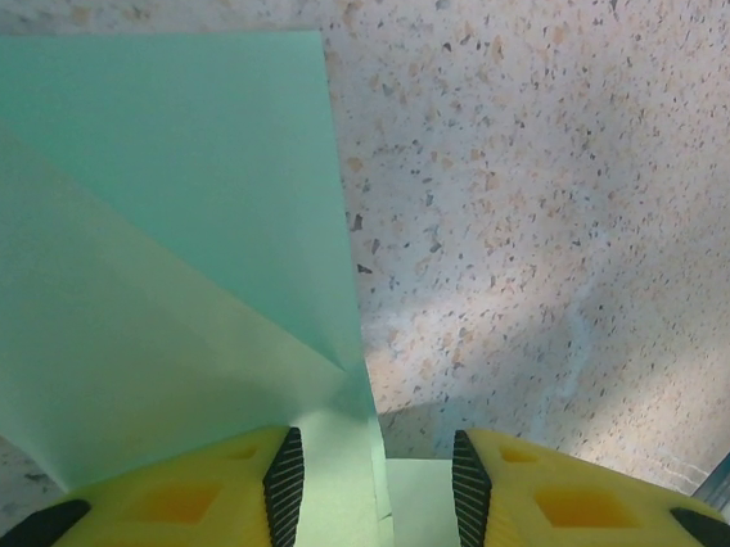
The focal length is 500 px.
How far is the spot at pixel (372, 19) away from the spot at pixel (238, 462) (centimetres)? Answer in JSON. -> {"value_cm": 7.7}
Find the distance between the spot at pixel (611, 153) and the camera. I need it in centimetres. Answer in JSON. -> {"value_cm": 15.5}
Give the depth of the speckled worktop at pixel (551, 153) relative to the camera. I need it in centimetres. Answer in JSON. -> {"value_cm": 13.4}
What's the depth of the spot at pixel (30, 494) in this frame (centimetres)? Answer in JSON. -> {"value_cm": 7.3}
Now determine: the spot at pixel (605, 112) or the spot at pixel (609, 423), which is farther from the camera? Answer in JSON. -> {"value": "spot at pixel (609, 423)"}
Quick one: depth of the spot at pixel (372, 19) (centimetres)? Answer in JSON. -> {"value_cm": 8.8}
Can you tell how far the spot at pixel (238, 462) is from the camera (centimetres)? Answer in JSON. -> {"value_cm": 7.4}
